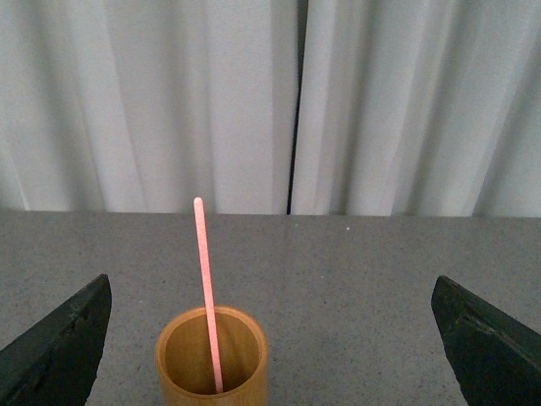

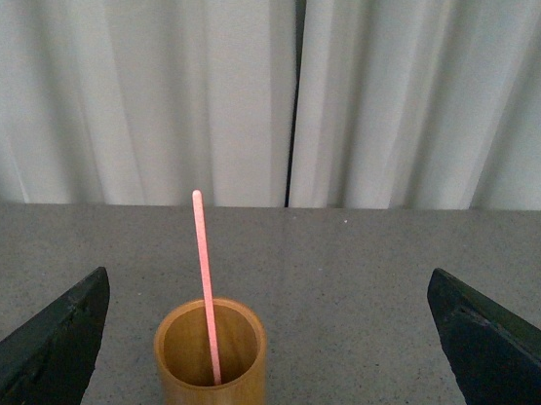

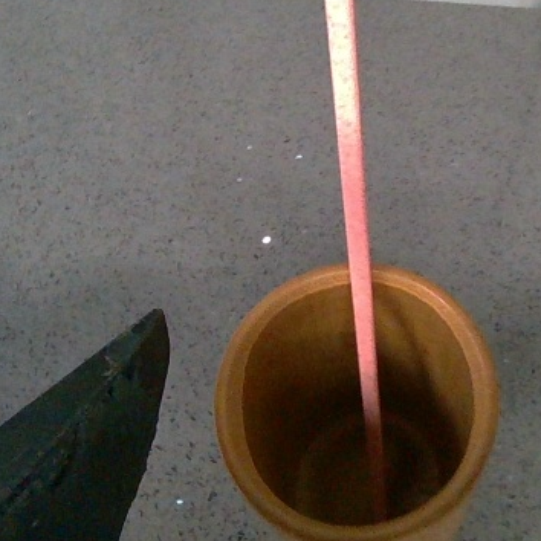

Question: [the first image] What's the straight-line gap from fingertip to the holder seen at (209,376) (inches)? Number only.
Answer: 10.5

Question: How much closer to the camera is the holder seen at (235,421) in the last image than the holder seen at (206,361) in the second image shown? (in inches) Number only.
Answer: 6.2

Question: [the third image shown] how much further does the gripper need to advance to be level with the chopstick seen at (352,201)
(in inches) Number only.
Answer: 2.9

